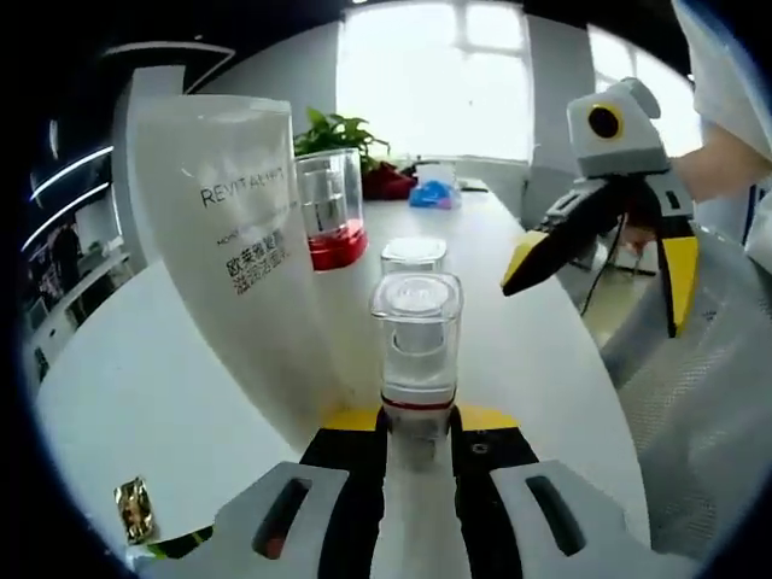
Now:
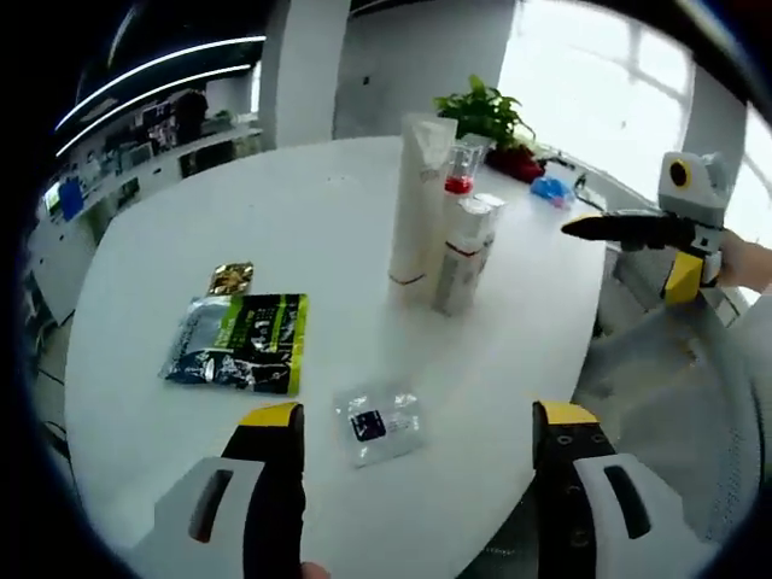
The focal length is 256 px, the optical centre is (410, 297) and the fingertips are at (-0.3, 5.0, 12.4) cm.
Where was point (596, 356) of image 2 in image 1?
[615, 365]
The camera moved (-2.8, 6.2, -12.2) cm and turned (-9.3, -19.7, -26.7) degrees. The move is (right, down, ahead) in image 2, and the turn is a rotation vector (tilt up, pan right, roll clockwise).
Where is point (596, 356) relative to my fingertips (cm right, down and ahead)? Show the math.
In image 1: (615, 365)
Lens distortion: significant, but it mostly cancels in the depth
Corrected for the turn = (615, 365) rotated by (9.3, 19.7, 26.7) degrees = (720, 476)
Disparity in x = 720 - 596 = 124 px
Pixels from centre = 720 - 410 = 310 px
Depth = (focal length * move right - pixels from centre * move ahead) / disparity = (256 * (-2.8) - 310 * (-12.2)) / 124 = (-716.8 - (-3782)) / 124 = 3065.2 / 124 = 24.7 cm
Right of the camera ~ 22.9 cm
Down from the camera ~ 7.3 cm
From the fingertips = (right, down, depth) - fingertips = (22.9, 7.3, 24.7) - (-0.3, 5.0, 12.4) = (23.2, 2.3, 12.3) cm
Is that point where the fingertips would close? no
